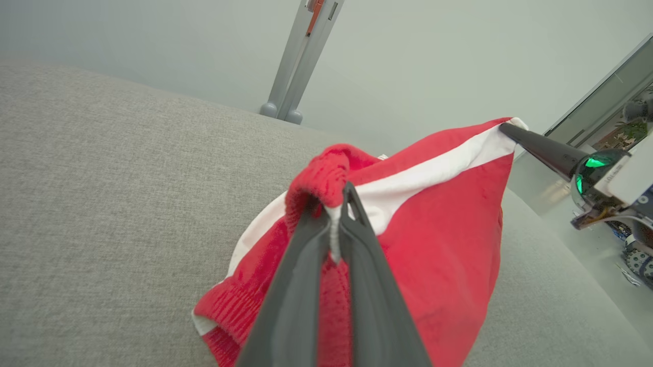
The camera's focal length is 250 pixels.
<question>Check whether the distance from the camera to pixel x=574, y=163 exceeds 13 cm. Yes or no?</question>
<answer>yes</answer>
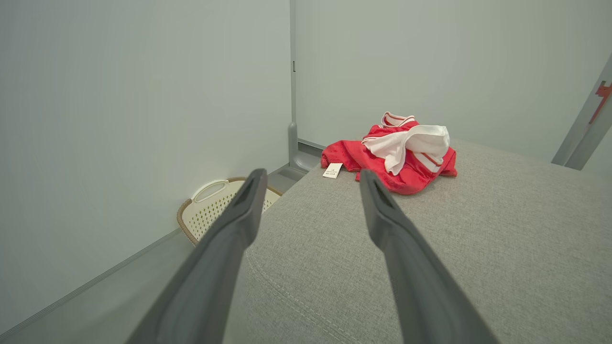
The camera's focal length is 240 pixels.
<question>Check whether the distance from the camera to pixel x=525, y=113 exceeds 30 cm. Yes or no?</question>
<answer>yes</answer>
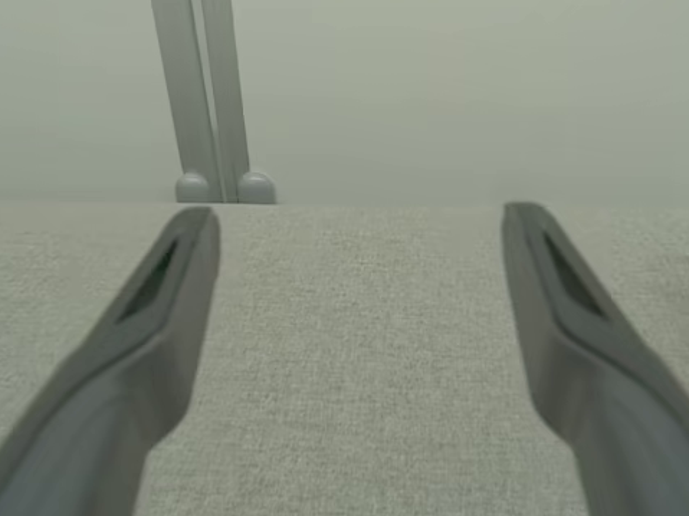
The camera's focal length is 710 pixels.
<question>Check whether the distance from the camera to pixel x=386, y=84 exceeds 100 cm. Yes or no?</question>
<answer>no</answer>
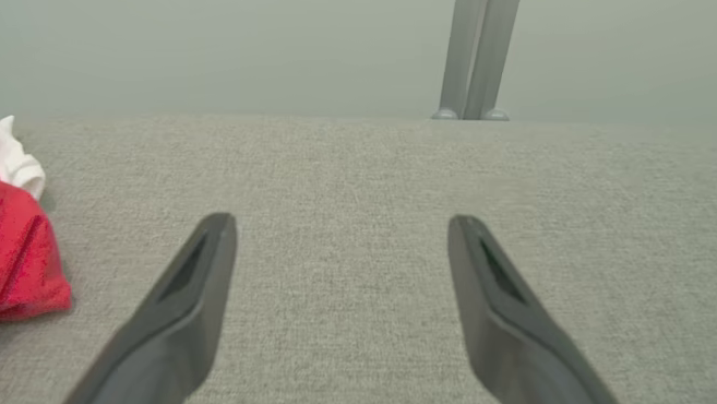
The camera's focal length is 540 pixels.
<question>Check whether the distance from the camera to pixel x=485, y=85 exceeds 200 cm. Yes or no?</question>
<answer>no</answer>
